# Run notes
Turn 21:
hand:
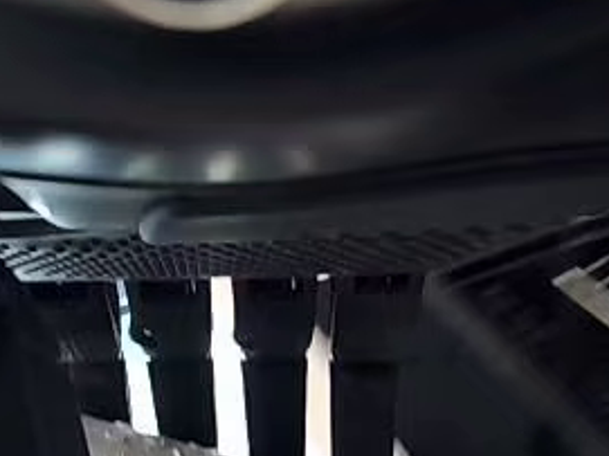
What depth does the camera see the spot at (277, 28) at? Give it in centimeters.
5.0 centimeters.
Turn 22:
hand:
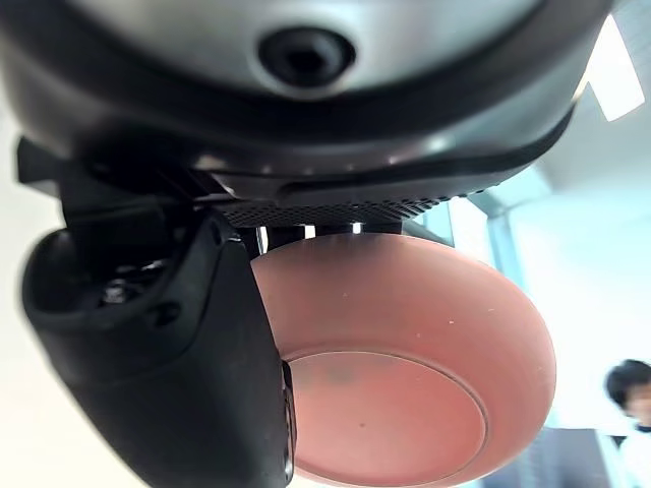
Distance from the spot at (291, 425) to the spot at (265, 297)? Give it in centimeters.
4.5 centimeters.
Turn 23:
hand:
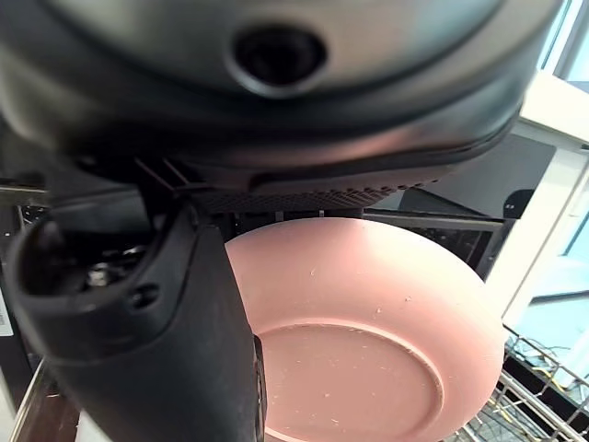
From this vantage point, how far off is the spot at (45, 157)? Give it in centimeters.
5.2 centimeters.
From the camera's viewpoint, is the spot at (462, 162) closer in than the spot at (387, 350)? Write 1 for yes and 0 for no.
1
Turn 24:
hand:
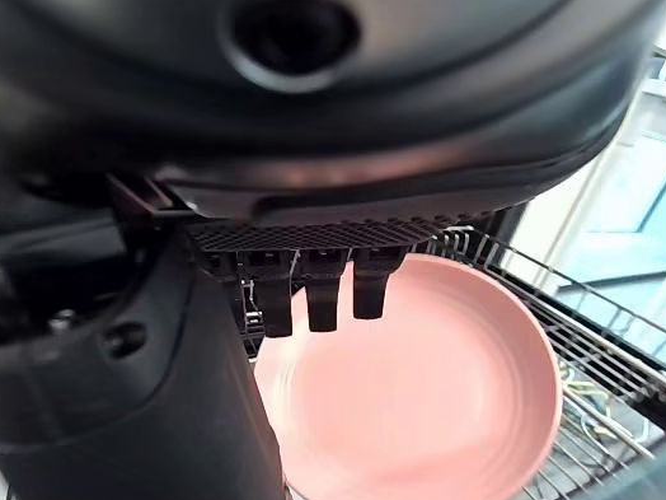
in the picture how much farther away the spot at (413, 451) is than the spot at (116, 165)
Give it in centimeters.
21.1 centimeters.
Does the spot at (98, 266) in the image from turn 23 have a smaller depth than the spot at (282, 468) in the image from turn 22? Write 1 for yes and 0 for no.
1
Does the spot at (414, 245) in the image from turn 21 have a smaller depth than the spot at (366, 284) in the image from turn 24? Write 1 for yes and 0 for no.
1
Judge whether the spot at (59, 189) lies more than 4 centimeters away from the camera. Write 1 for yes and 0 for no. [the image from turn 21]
1
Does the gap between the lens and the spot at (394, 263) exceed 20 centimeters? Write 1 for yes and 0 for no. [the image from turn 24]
0
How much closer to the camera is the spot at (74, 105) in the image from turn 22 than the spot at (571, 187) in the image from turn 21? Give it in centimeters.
2.1 centimeters.
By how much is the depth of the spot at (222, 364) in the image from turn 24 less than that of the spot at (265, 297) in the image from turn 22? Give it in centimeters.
4.0 centimeters.
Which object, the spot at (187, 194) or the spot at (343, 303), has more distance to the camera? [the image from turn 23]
The spot at (343, 303).
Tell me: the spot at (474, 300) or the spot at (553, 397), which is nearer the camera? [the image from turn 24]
The spot at (553, 397).
